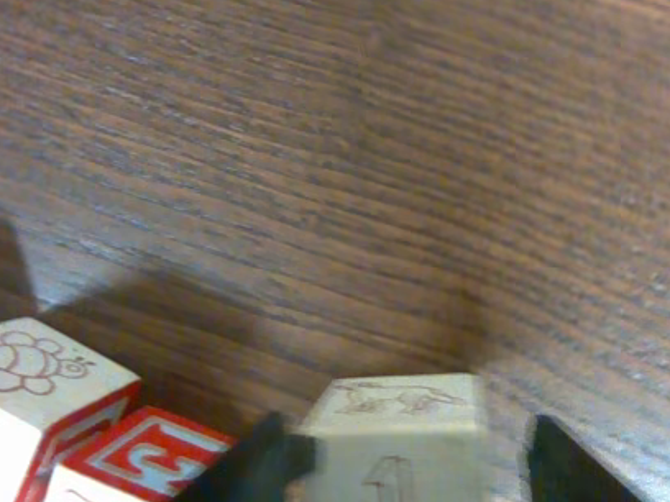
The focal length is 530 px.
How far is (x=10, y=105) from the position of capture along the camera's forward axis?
13.6 cm

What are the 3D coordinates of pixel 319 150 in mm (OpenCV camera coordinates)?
(-3, -22, 119)

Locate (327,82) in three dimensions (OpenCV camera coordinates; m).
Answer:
(-0.001, -0.037, 0.118)

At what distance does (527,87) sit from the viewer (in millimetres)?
108

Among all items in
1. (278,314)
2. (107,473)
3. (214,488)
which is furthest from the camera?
(278,314)

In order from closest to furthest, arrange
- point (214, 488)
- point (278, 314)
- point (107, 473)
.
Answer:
point (214, 488) → point (107, 473) → point (278, 314)

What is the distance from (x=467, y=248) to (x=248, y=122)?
0.185 feet

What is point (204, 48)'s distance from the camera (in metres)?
0.124

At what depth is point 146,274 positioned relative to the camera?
131mm

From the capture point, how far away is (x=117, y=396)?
0.120 m

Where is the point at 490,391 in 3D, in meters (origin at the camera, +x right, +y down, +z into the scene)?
(0.034, 0.031, 0.114)

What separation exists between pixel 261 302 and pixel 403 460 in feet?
0.168

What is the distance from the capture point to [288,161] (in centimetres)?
12.1

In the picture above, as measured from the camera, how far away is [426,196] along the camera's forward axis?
0.376 feet

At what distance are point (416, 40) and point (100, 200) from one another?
0.267 feet

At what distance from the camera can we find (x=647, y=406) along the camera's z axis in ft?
0.349

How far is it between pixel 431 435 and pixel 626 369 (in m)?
0.050

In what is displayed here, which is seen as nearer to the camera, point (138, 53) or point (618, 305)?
point (618, 305)

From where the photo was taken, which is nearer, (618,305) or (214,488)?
(214,488)

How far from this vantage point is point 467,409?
96 millimetres

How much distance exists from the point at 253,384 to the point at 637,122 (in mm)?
102

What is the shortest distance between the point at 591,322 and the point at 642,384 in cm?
1.7
